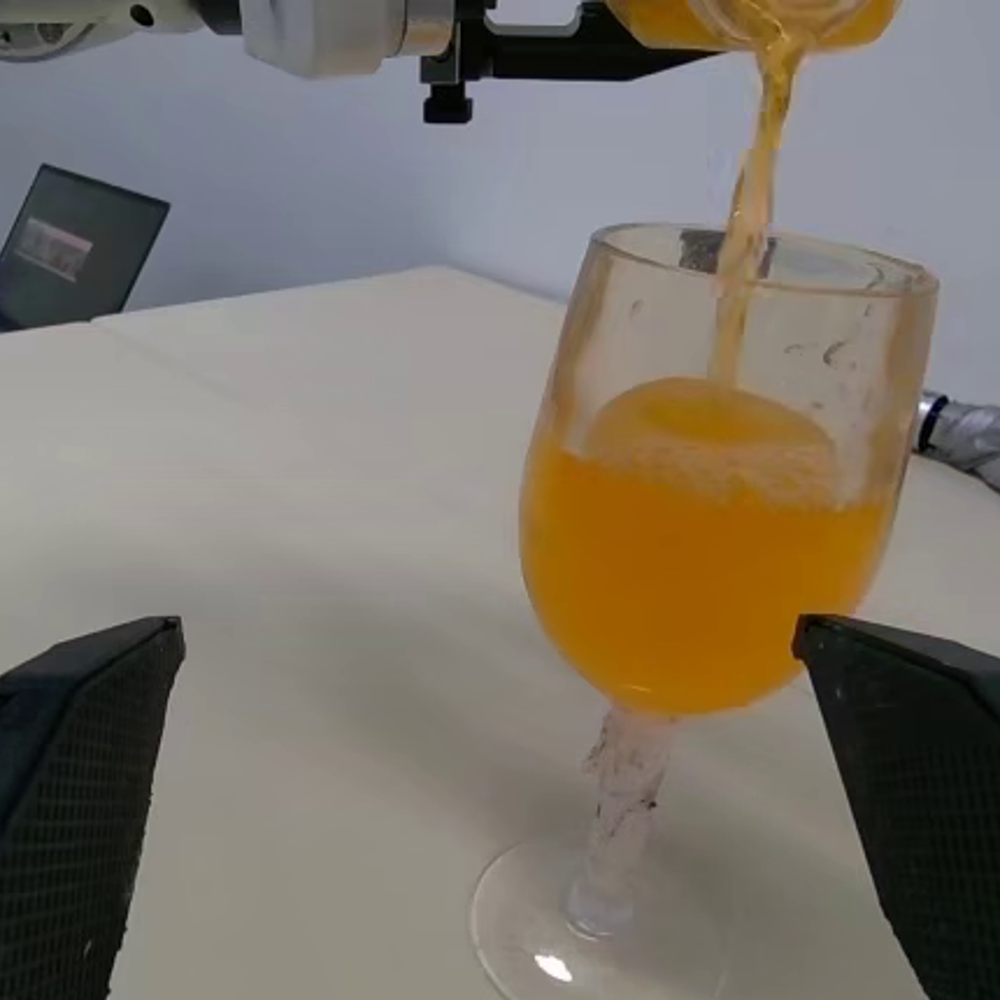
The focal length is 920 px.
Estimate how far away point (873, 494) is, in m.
0.17
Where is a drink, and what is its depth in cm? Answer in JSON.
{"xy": [691, 524], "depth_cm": 15.9}
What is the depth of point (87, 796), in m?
0.07
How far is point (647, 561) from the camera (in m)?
0.17
